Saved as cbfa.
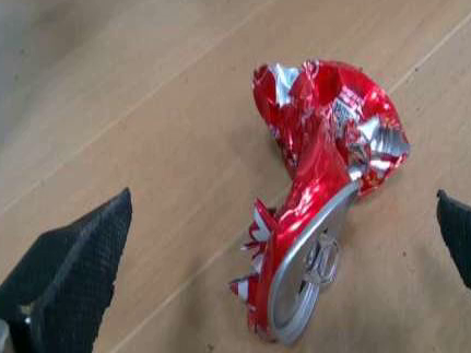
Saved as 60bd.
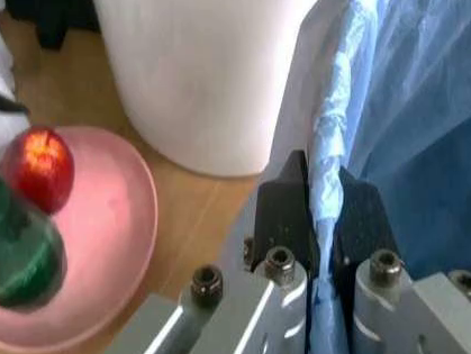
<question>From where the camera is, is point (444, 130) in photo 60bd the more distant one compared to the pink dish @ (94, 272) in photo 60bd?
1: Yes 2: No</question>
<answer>2: No</answer>
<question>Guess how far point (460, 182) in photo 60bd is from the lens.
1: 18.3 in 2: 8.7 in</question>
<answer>2: 8.7 in</answer>
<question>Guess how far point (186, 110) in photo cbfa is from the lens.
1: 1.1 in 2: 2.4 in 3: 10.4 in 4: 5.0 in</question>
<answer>3: 10.4 in</answer>
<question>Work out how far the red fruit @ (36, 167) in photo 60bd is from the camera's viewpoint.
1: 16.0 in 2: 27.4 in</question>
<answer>1: 16.0 in</answer>
